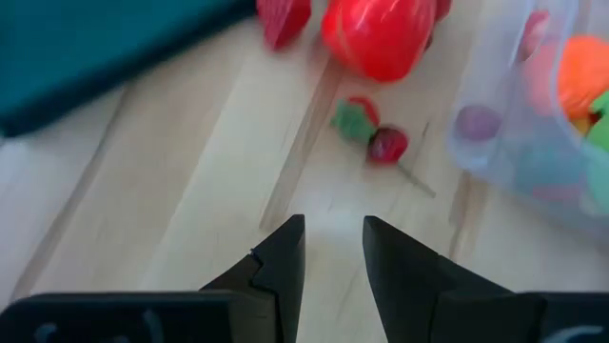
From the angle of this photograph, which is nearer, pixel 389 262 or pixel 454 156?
pixel 389 262

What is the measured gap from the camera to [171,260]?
0.159 metres

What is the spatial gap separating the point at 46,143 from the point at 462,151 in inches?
9.43

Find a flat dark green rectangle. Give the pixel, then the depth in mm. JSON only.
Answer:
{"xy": [95, 48], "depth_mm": 152}

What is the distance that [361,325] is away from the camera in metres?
0.174

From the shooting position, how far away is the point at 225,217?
0.167 m

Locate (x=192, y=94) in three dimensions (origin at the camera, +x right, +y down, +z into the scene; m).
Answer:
(-0.064, -0.045, 0.172)

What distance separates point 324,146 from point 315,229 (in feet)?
0.160

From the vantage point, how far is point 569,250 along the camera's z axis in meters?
0.208

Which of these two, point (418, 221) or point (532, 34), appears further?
point (532, 34)

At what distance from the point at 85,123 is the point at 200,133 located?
0.058 meters

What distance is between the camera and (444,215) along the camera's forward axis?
193mm

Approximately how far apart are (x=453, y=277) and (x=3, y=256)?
193 millimetres

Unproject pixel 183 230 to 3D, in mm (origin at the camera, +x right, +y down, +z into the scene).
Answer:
(-65, 29, 162)

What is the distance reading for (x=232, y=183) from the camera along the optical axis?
17.0 cm

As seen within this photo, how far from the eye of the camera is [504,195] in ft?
0.669

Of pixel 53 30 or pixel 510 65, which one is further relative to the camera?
pixel 510 65

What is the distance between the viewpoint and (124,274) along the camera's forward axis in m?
0.154
